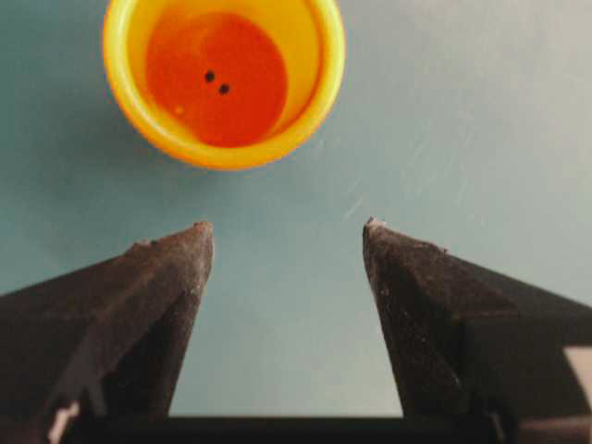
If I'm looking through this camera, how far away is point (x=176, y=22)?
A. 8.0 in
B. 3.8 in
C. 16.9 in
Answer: A
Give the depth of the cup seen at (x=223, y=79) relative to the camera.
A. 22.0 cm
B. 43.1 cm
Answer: A
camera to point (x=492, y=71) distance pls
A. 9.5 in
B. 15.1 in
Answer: A
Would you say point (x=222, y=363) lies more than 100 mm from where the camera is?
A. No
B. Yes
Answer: B
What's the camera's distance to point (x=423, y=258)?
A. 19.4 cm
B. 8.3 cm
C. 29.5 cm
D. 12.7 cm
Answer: D
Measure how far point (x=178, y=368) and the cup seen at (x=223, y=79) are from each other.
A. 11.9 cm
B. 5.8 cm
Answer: A
